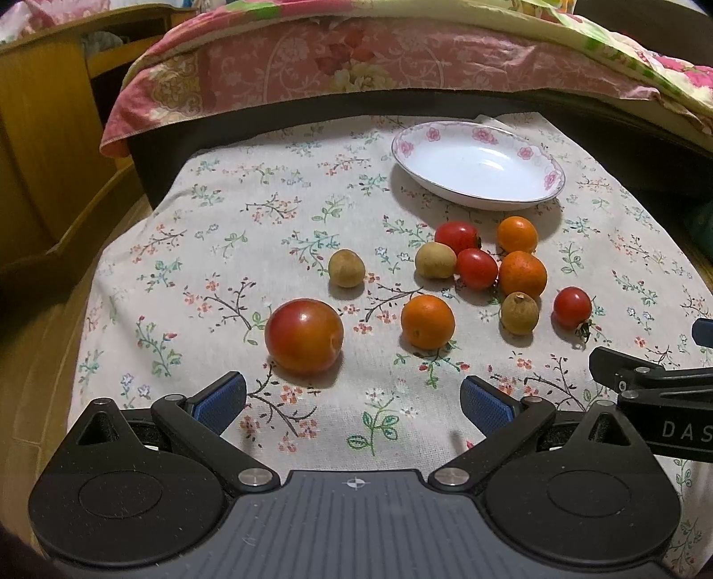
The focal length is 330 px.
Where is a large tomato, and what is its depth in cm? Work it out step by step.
Pixel: (305, 335)
Endpoints: (300, 376), (307, 298)
Size in the image = sqrt((307 - 300)^2 + (376 - 298)^2) = 78 px
Actual size: about 4.2 cm
Depth = focal length * actual size / size in the image = 330 * 4.2 / 78 = 17.8 cm
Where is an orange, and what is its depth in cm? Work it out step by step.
Pixel: (428, 322)
Endpoints: (401, 311), (452, 334)
Size in the image = sqrt((452 - 401)^2 + (334 - 311)^2) = 56 px
Actual size: about 3.3 cm
Depth = focal length * actual size / size in the image = 330 * 3.3 / 56 = 19.4 cm
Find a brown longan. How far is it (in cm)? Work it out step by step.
Pixel: (346, 269)
Endpoints: (342, 249), (350, 288)
Size in the image = sqrt((350 - 342)^2 + (288 - 249)^2) = 40 px
Actual size: about 2.7 cm
Depth = focal length * actual size / size in the image = 330 * 2.7 / 40 = 22.3 cm
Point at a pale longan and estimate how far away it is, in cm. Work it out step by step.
Pixel: (435, 260)
Endpoints: (415, 260), (456, 260)
Size in the image = 456 - 415 = 41 px
Actual size: about 2.9 cm
Depth = focal length * actual size / size in the image = 330 * 2.9 / 41 = 23.3 cm
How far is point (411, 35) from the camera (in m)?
0.346
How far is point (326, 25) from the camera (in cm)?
33.0
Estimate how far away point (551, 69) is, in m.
0.365
